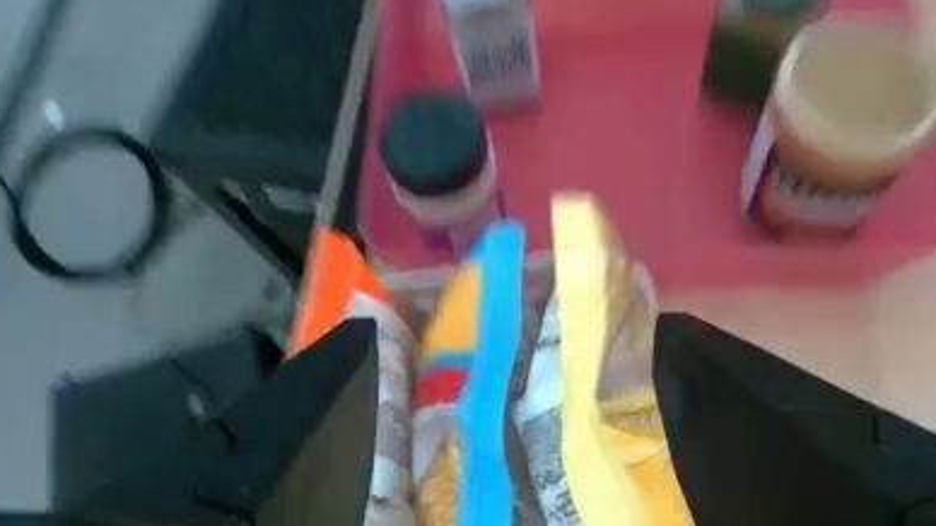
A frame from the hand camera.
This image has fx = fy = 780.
Is the yellow ramen packet at x=606, y=425 hovering to the left of the claw? Reply YES or NO.
NO

Horizontal direction for moving the tan-lidded jar at x=840, y=124 to the yellow ramen packet at x=606, y=425? (left/right)
left

If someone slid the yellow ramen packet at x=606, y=425 over to the tan-lidded jar at x=840, y=124, would it travel up or down in the frame?
up

